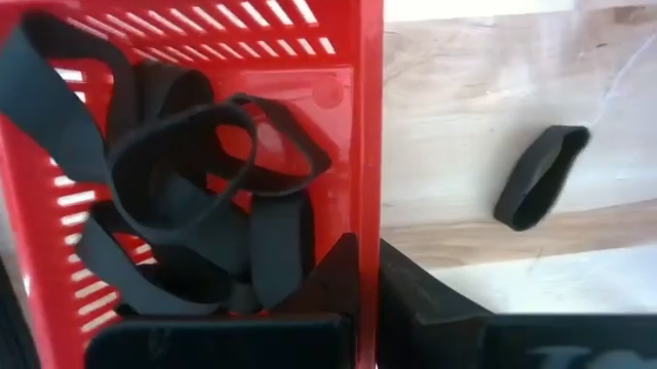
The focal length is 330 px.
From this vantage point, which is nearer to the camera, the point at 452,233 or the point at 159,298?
the point at 159,298

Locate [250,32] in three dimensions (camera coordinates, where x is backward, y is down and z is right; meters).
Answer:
(-0.127, -0.060, -0.031)

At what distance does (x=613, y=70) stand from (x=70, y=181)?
0.860 feet

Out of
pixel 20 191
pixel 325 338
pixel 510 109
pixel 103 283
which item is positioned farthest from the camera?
pixel 510 109

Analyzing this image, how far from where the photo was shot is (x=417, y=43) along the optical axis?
157mm

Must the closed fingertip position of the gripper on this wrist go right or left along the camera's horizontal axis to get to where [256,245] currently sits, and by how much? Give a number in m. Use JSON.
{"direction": "left", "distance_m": 0.040}

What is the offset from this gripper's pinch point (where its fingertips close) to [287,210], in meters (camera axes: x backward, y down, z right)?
(-0.024, -0.010, -0.027)

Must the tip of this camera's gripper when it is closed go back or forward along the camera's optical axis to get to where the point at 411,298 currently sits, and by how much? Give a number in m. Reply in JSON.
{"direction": "back", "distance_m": 0.046}

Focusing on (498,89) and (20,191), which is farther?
(498,89)

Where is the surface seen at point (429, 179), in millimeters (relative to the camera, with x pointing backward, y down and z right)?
(-176, -4, 52)

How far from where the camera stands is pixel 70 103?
0.12 m

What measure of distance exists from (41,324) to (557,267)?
25.9cm

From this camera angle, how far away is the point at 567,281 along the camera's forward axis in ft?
0.66

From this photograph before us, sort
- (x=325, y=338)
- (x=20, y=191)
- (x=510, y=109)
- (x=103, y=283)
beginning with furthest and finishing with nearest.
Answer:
(x=510, y=109) → (x=103, y=283) → (x=20, y=191) → (x=325, y=338)

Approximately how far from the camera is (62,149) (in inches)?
4.86

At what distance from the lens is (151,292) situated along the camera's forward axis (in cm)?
13.7

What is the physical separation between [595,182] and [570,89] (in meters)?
0.06

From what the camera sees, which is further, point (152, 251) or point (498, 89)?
point (498, 89)

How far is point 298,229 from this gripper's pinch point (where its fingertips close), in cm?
3.3

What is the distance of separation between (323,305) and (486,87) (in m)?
0.15

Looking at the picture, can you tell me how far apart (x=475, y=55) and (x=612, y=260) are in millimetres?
153

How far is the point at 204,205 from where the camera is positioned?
131 millimetres

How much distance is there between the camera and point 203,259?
0.457 ft

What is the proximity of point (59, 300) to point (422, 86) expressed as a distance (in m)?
0.18

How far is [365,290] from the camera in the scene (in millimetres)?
79

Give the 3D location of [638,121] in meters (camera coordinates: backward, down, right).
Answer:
(-0.177, -0.036, 0.166)

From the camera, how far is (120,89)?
0.13 m
